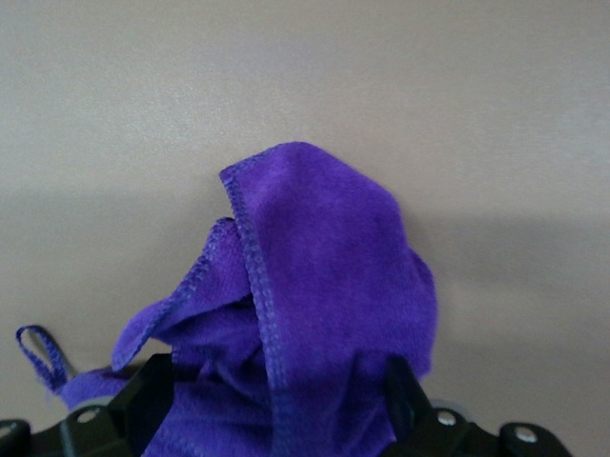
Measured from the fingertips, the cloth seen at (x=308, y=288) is 5 centimeters away.
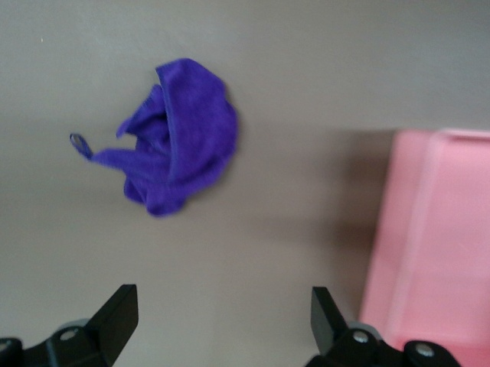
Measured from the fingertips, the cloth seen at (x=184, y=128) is 21 centimeters away.
